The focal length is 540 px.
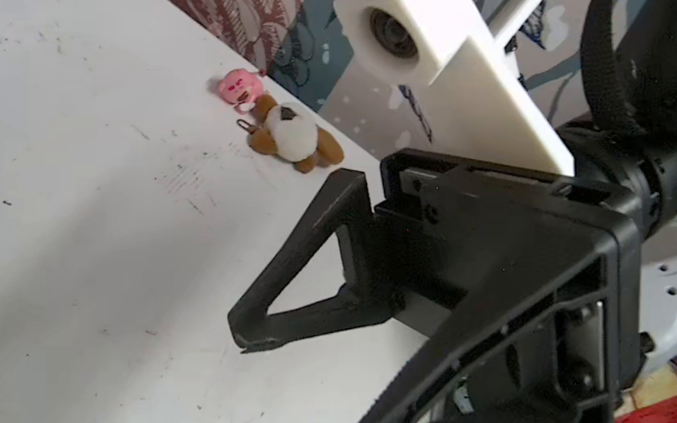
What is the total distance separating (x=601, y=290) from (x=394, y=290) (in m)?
0.099

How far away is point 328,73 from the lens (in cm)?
70.3

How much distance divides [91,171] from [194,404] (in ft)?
0.638

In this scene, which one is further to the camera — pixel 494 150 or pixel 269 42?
pixel 269 42

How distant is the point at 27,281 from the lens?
33.2 centimetres

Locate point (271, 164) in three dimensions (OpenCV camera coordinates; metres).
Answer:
(-0.072, -0.044, 0.555)

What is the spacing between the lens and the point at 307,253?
209 mm

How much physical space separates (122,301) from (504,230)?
0.279 m

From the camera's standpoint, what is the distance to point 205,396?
0.356 meters

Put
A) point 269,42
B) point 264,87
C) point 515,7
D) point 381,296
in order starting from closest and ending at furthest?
point 515,7 → point 381,296 → point 264,87 → point 269,42

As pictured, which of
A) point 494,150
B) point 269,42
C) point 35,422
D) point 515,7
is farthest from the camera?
point 269,42

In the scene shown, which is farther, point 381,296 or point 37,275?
point 37,275

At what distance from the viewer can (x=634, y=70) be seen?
0.218 meters

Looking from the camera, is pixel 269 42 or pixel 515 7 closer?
pixel 515 7

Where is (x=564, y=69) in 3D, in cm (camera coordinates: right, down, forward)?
(24.1, -14.5, 63.3)

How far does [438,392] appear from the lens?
14.5 centimetres

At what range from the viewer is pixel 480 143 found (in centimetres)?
20.0

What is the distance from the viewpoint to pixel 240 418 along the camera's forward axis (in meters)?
0.361

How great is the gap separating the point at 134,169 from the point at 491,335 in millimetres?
370

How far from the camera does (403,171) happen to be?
229mm

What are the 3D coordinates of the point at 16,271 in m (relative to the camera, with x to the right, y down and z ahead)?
(-0.212, 0.037, 0.332)

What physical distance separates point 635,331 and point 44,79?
46.4 centimetres

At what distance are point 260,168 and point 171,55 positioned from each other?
0.526ft
